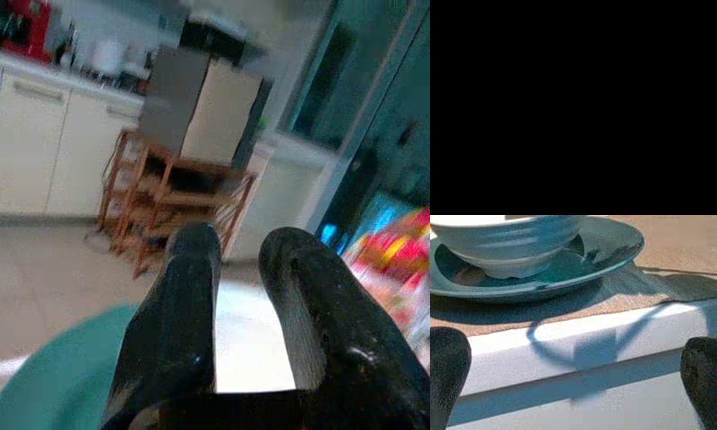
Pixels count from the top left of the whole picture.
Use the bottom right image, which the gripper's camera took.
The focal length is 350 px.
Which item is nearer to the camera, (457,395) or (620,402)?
(457,395)

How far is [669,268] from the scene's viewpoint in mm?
357

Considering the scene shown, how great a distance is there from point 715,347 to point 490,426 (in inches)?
10.18

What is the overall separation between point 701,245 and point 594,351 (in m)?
0.218

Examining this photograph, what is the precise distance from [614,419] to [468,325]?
0.562 feet

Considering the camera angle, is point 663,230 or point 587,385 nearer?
point 587,385

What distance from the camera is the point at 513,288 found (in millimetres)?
328

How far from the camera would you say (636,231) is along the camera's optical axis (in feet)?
1.193

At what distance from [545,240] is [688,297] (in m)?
0.129

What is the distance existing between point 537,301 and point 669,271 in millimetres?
136

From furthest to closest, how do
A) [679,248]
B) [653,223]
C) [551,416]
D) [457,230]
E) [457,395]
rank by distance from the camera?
[653,223] → [679,248] → [551,416] → [457,230] → [457,395]

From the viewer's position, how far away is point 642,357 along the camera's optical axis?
1.035 ft

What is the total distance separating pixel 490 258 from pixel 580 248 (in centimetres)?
13.0

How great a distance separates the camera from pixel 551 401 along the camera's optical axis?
0.314 meters

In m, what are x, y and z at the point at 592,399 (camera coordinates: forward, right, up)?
(0.327, 0.017, -0.071)

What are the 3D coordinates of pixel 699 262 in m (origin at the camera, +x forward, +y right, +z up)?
(0.365, 0.127, 0.061)

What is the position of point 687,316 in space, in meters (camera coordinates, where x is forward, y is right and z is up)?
(0.288, 0.090, 0.005)

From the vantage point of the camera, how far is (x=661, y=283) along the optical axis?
32.6 centimetres

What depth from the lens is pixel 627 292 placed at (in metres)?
0.314

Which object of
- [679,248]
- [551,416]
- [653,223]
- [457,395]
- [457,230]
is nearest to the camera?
[457,395]

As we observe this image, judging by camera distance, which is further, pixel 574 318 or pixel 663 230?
pixel 663 230

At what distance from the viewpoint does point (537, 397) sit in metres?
0.307

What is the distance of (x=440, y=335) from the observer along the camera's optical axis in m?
0.088
